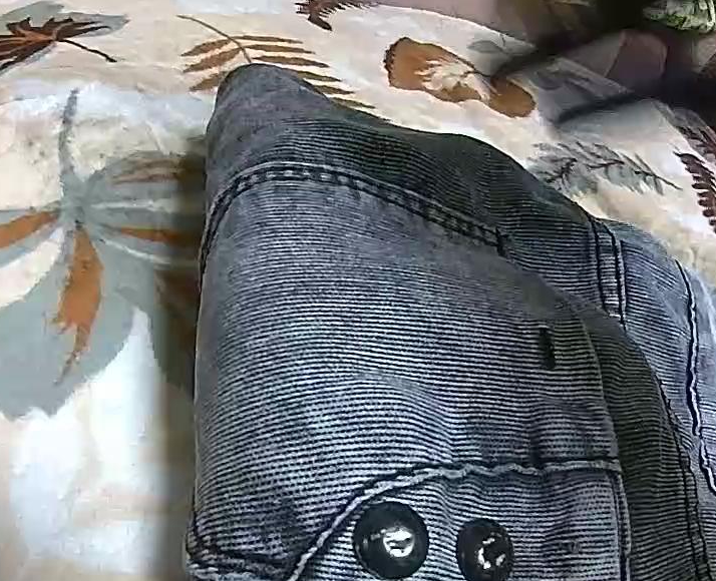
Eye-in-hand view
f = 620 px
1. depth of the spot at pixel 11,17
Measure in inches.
12.0 inches.
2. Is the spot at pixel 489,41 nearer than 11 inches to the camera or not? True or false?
False.
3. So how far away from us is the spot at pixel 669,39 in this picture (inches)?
27.0 inches.
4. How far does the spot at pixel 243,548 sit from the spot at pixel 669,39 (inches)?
32.5 inches.
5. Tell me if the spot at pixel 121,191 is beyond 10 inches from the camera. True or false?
False.
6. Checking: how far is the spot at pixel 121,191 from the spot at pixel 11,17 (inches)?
8.1 inches.
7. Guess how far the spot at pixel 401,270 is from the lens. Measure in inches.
5.8 inches.
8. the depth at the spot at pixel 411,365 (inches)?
5.0 inches.
